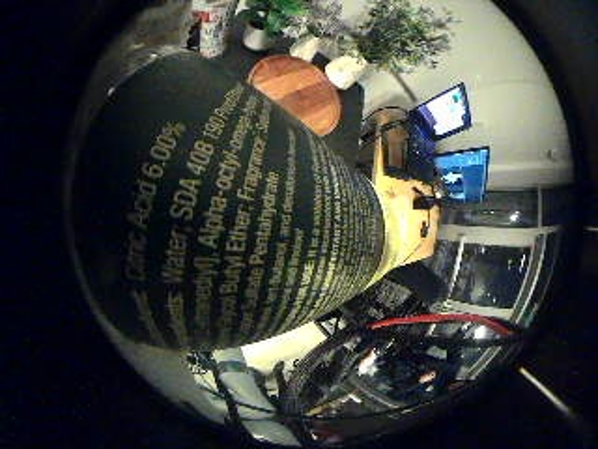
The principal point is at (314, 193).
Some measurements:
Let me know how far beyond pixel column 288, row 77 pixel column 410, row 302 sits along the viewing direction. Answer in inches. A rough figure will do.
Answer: 18 inches.
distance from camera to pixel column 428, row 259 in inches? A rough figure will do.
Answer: 77 inches.
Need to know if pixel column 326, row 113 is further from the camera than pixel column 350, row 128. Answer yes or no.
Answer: No.
